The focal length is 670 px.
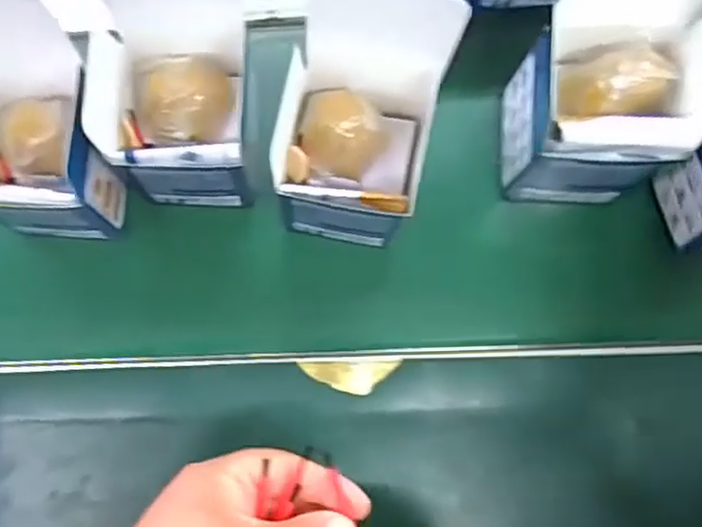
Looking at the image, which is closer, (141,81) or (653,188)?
(141,81)

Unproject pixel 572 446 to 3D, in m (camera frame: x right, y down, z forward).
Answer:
(0.154, 0.130, 0.497)

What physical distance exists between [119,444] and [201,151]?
8.95 inches

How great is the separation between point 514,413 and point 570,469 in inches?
2.41

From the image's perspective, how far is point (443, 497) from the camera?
1.580 feet

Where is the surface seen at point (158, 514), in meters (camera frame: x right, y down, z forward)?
(-0.093, 0.120, 0.308)

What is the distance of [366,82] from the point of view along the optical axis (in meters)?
0.43

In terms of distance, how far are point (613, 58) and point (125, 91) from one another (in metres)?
0.30

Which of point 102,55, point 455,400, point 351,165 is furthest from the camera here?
point 455,400

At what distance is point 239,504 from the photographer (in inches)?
12.37

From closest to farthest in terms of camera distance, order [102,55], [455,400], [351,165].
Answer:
[102,55]
[351,165]
[455,400]

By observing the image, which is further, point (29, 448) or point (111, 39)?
point (29, 448)

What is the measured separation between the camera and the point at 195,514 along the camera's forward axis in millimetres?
305

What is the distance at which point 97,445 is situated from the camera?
18.35 inches

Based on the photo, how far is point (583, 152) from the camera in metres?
0.42

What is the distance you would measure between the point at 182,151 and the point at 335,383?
19.2 centimetres

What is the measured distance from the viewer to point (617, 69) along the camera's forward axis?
433 millimetres

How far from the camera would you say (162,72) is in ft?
1.39

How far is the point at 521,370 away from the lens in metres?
0.48

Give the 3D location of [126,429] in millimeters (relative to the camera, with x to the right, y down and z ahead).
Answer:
(-166, 123, 476)

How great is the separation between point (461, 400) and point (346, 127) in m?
0.21

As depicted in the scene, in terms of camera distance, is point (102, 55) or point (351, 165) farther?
point (351, 165)

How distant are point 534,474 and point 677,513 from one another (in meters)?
0.11
